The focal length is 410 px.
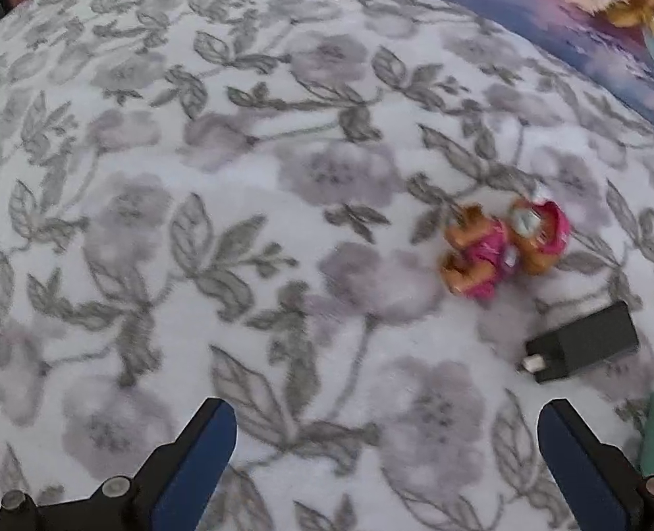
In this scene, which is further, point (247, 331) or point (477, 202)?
point (477, 202)

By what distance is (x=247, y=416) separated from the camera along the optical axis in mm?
189

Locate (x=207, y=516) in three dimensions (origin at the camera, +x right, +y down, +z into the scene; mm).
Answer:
(-64, 122, 167)

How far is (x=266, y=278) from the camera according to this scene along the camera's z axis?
218 millimetres

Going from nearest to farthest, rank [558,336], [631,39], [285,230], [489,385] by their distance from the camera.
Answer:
[558,336], [489,385], [285,230], [631,39]

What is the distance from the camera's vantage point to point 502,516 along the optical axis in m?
0.168

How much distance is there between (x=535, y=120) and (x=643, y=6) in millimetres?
174

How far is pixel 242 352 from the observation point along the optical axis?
0.663 feet

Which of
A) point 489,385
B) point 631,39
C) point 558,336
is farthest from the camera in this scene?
point 631,39

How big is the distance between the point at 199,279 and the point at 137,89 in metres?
0.178

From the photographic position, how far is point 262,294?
0.215 metres

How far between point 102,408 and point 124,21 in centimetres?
35.8

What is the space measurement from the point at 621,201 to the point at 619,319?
134 mm

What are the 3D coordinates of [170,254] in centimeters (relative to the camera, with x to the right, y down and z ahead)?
(-9.1, -0.7, 22.2)

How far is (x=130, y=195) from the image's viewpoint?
236 mm

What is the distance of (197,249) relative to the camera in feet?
0.733

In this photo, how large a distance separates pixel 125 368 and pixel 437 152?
0.230 metres

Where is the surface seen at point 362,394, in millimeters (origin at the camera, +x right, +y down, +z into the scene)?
(17, 64, 195)

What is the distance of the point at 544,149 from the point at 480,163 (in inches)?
2.46

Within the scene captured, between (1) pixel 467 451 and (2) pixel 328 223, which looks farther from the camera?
(2) pixel 328 223

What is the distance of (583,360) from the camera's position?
0.165 m

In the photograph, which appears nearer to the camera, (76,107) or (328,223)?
(328,223)

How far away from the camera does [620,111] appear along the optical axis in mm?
292
